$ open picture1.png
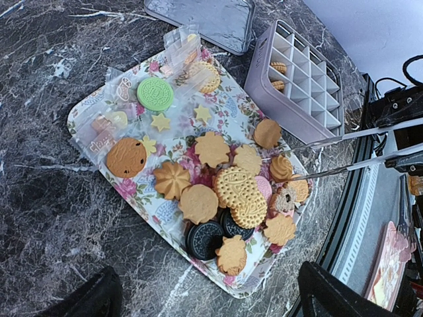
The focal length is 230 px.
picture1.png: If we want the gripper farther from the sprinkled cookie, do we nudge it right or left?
Right
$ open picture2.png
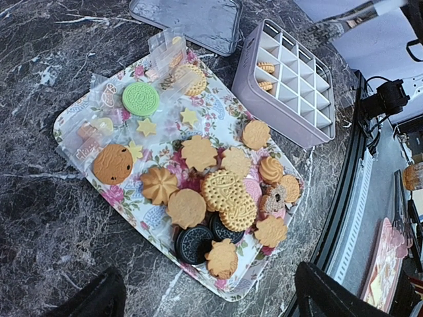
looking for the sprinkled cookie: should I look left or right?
Left
